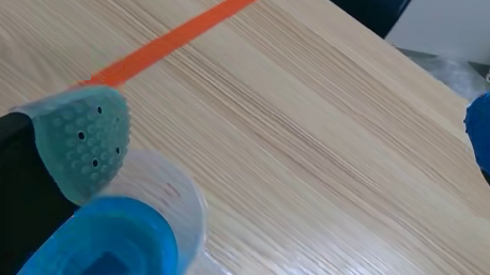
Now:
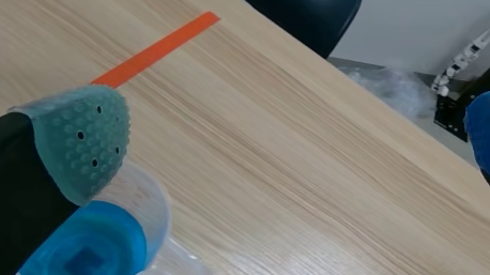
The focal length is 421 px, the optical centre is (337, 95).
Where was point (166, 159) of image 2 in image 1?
[205, 149]
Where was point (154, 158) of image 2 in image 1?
[191, 147]
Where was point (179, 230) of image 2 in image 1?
[218, 234]
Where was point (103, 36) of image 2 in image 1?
[138, 9]
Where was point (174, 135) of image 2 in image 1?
[215, 121]
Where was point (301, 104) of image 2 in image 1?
[358, 89]
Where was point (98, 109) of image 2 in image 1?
on the gripper
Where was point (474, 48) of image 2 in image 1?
out of view
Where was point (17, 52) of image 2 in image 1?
[44, 25]
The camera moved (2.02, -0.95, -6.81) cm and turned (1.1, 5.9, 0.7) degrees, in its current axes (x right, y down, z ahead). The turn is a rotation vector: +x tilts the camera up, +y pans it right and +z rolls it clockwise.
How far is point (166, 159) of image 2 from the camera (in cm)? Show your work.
Match in image 1: (205, 149)
Lens distortion: small
Corrected for the turn = (205, 149) rotated by (-1.1, -5.9, -0.7) degrees = (156, 161)
Disparity in x = 156 - 166 = -10 px
Pixels from centre = 156 - 337 = -181 px
Depth = (focal length * move right - pixels from centre * move ahead) / disparity = (421 * 2.02 - (-181) * (-6.81)) / (-10) = (850.42 - 1232.61) / (-10) = -382.19 / (-10) = 38.2 cm
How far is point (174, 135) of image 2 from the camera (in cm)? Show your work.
Match in image 1: (215, 121)
Lens distortion: small
Corrected for the turn = (215, 121) rotated by (-1.1, -5.9, -0.7) degrees = (167, 132)
Disparity in x = 167 - 174 = -7 px, too small to triangulate
Depth by eye ~ 41.0 cm
